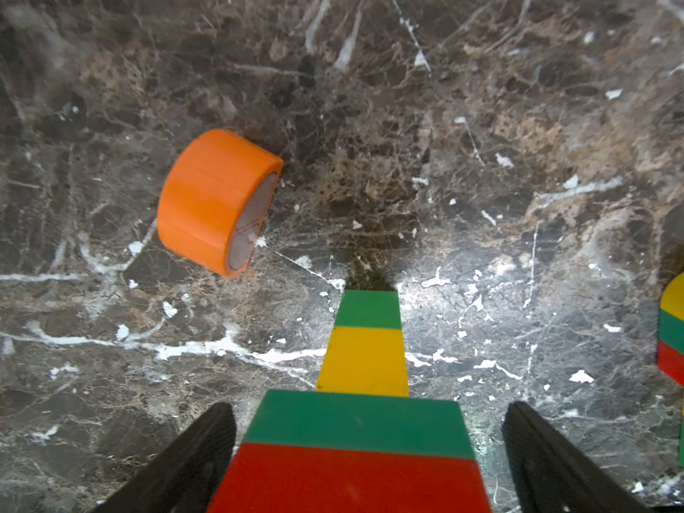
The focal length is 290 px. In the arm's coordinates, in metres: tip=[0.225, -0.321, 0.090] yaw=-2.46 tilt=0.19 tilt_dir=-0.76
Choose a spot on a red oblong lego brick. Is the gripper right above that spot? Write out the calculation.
Red oblong lego brick: at (277, 478)
Where the gripper would land: (370, 308)
Offset right in the image ≈ -0.020 m
Offset up in the image ≈ 0.010 m (as if seen from straight overhead; perspective puts the point's pixel below the landing spot)
Image right, in the arm's axes = (cos(yaw), sin(yaw)) = (cos(-2.46), sin(-2.46)) = (-0.777, -0.630)
Image up, in the arm's axes = (-sin(yaw), cos(yaw)) = (0.630, -0.777)
Move = offset right * image right + offset up * image up = -0.020 * (-0.777, -0.630) + 0.010 * (0.630, -0.777) = (0.022, 0.005) m
Goal = tip + move = (0.225, -0.321) + (0.022, 0.005) = (0.247, -0.316) m
Distance to move = sqrt(0.022^2 + 0.005^2) = 0.023 m
Lined up (within 0.02 m)? 0.023 >= 0.02, so no
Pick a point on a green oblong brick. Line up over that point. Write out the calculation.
Green oblong brick: at (303, 419)
Where the gripper would land: (370, 308)
Offset right in the image ≈ -0.018 m
Offset up in the image ≈ 0.011 m (as if seen from straight overhead; perspective puts the point's pixel below the landing spot)
Image right, in the arm's axes = (cos(yaw), sin(yaw)) = (cos(-2.46), sin(-2.46)) = (-0.777, -0.630)
Image up, in the arm's axes = (-sin(yaw), cos(yaw)) = (0.630, -0.777)
Move = offset right * image right + offset up * image up = -0.018 * (-0.777, -0.630) + 0.011 * (0.630, -0.777) = (0.021, 0.003) m
Goal = tip + move = (0.225, -0.321) + (0.021, 0.003) = (0.246, -0.318) m
Distance to move = sqrt(0.021^2 + 0.003^2) = 0.021 m
Lined up already (within 0.02 m)? 0.021 >= 0.02, so no
